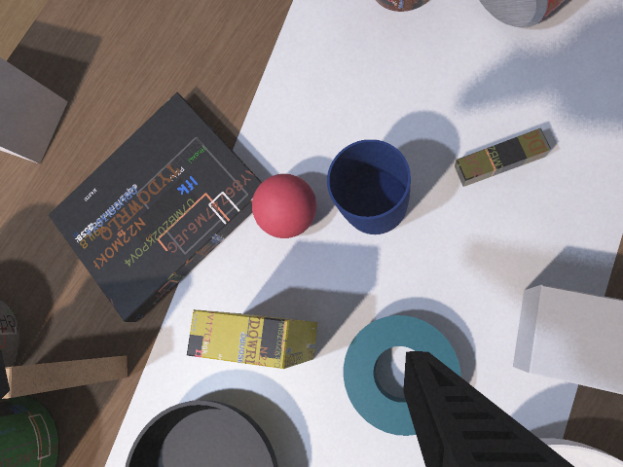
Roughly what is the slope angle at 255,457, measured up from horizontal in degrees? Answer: 0
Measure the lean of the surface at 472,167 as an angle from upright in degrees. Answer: 90
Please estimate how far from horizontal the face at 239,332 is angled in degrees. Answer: 0
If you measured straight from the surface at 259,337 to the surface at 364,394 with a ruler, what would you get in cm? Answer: 8.2
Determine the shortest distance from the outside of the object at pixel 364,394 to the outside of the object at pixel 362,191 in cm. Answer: 5.3
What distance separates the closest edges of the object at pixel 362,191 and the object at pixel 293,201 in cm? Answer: 1.4
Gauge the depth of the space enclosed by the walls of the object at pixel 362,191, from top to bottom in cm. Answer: 4.8
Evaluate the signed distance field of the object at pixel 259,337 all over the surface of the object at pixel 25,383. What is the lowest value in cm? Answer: 8.3
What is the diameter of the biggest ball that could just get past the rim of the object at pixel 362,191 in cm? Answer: 4.4
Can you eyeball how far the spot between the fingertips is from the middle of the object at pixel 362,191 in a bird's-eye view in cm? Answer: 9.6
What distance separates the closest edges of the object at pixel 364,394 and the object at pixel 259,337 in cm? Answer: 2.2
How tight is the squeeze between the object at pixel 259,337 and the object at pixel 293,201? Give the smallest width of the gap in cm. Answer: 5.1
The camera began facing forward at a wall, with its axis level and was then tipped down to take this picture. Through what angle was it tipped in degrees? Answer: 74
